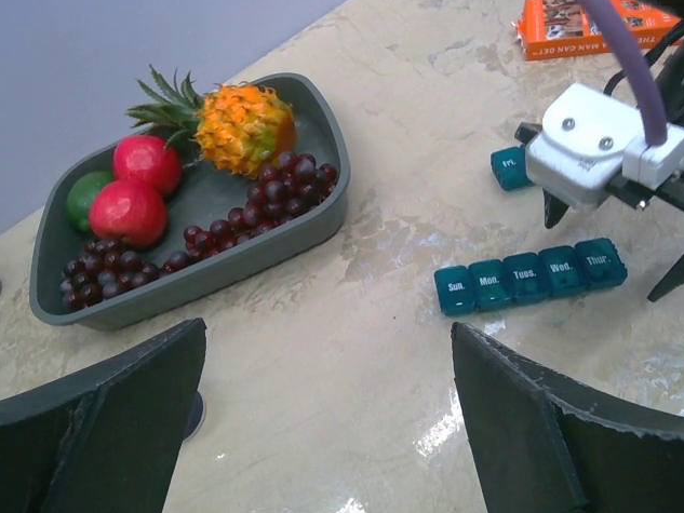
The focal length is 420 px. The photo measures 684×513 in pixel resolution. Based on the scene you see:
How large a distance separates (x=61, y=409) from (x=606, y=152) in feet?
0.691

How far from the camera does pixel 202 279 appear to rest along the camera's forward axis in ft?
1.328

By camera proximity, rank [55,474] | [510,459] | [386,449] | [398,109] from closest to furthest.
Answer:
[55,474]
[510,459]
[386,449]
[398,109]

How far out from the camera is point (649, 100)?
0.159 m

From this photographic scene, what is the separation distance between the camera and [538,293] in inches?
12.91

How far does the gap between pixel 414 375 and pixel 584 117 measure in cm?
22.5

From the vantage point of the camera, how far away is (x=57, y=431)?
72mm

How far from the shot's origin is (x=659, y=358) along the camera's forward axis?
0.978 ft

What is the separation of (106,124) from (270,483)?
545mm

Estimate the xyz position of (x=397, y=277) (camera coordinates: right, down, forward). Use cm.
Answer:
(5.2, 1.9, 39.5)

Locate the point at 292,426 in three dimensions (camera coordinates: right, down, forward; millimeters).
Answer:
(-41, 139, 345)

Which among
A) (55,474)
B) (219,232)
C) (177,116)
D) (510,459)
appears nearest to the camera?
(55,474)

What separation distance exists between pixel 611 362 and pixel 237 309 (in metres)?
0.328

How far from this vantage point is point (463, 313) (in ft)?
1.133

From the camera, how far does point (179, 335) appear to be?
12.5cm

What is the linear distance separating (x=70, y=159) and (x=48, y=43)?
0.501 ft

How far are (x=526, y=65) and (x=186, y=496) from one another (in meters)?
0.575

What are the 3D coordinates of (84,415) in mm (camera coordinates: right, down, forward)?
(-49, 30, 79)

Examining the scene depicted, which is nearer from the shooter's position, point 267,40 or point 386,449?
point 386,449

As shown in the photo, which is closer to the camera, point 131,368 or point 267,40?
point 131,368

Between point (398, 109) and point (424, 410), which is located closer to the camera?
point (424, 410)

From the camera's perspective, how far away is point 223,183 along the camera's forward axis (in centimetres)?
53.0

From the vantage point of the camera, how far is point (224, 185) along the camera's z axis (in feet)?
1.729
